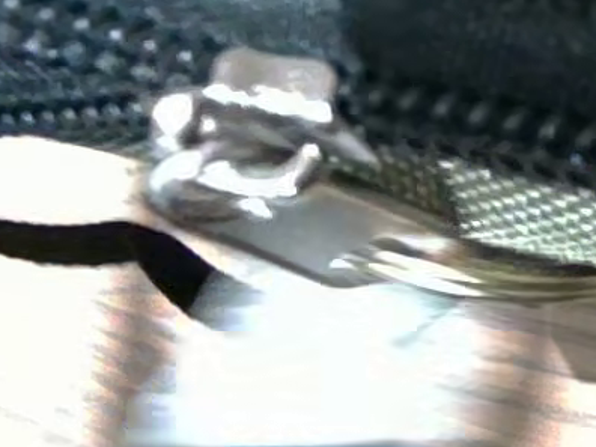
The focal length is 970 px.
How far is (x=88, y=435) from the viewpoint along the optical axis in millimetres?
313

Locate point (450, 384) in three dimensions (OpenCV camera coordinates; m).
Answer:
(0.039, 0.041, 0.250)

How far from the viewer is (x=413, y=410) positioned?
0.257 metres

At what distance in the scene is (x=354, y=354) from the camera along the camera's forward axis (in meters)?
0.260

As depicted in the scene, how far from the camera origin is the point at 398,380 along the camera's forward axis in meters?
0.257

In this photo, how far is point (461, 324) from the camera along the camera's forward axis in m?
0.246

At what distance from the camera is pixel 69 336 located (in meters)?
0.305

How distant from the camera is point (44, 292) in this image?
11.99 inches

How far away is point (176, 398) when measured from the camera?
29.2cm

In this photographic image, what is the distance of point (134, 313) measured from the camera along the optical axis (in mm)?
291
